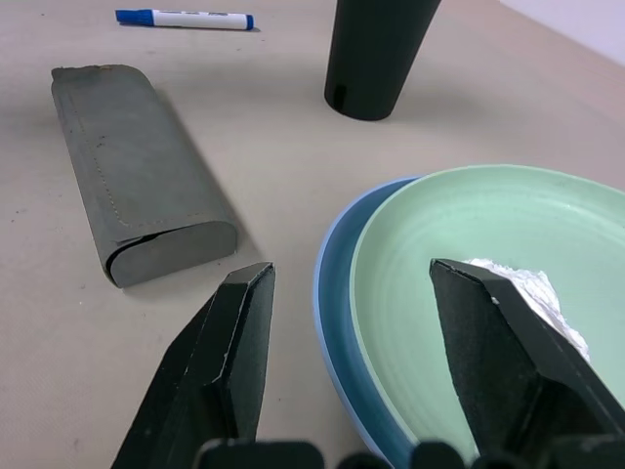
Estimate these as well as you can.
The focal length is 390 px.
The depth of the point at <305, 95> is 12.6 in.
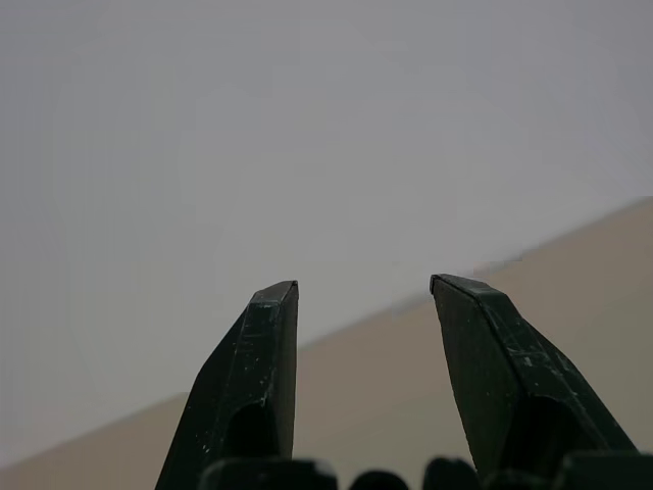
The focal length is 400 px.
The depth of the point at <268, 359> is 2.6 in.
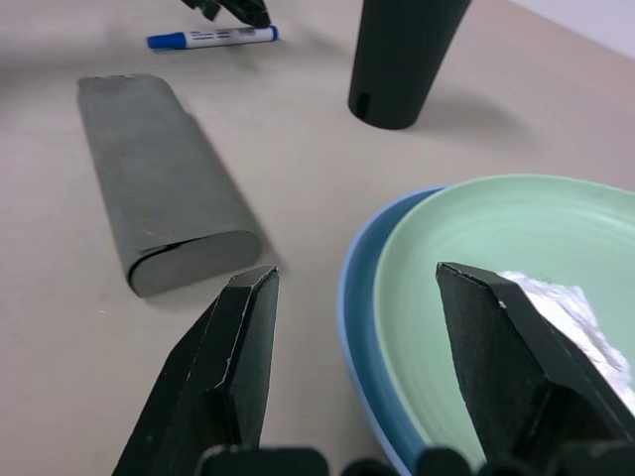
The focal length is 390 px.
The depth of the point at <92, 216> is 8.1 in.
